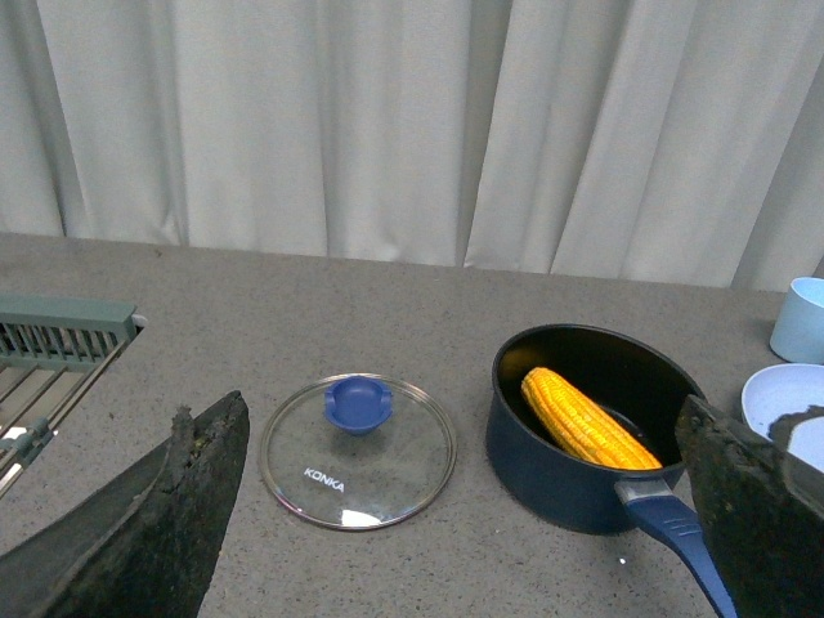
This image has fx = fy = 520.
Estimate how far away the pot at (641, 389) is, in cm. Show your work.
Real span ~ 15.3 cm
Edges: (590, 532), (680, 368)
Span in the image = sqrt((680 - 590)**2 + (532 - 368)**2) = 187 px
Depth = focal length * real span / span in the image = 520 * 15.3 / 187 = 42.5 cm
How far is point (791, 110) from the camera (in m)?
0.601
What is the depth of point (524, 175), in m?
0.654
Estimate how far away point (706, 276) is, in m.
0.732
